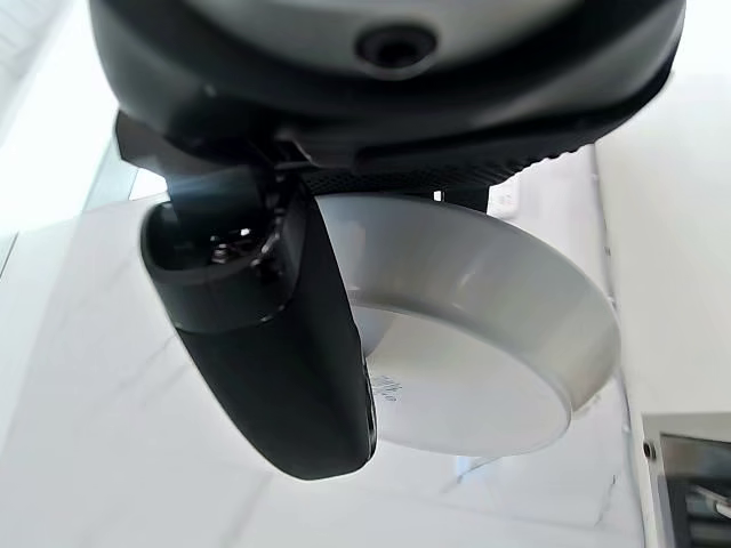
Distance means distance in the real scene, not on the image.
A straight line from the spot at (371, 220) to the spot at (343, 401) would be 2.2 inches long.
From the spot at (517, 507) to the spot at (456, 451) it is 18.9 inches.
The spot at (456, 451) is at a depth of 7.0 inches.
The distance separating the spot at (635, 94) and the spot at (442, 18) is roughly 1.3 inches.
